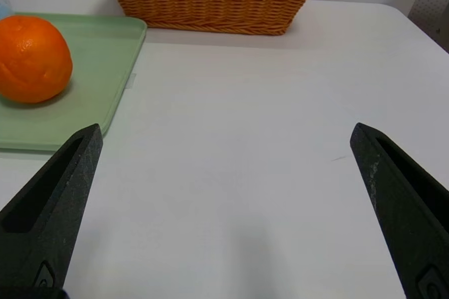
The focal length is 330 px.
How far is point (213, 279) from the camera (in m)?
0.193
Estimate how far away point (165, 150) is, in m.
0.273
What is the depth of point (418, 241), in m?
0.079
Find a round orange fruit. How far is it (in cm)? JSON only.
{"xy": [26, 58], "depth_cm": 26.6}
